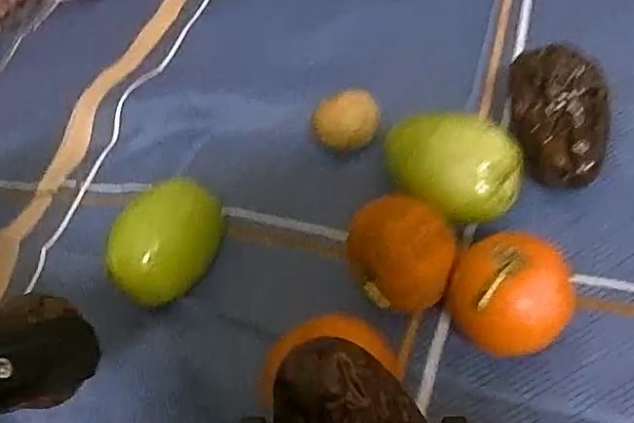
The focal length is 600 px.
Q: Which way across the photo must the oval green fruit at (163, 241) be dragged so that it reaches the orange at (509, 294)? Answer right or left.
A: right
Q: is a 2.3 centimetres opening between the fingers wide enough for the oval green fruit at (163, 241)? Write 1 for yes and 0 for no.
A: 0
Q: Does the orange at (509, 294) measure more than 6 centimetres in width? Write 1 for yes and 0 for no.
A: 0
